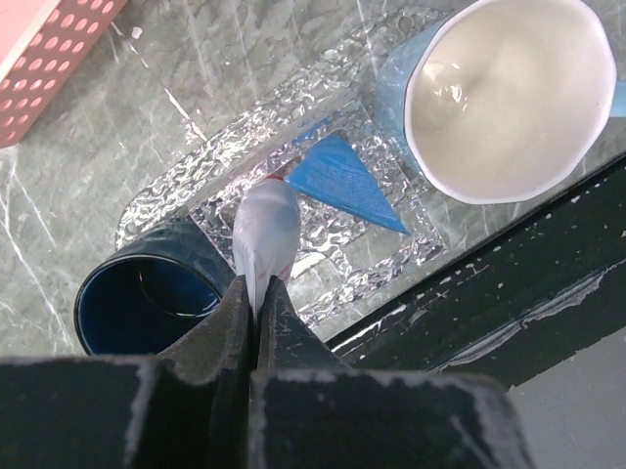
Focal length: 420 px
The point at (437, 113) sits 11.1 in from the camera.
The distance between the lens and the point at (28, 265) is 12.1 in.
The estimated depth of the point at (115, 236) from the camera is 11.9 in.
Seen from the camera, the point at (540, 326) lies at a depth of 13.2 in.
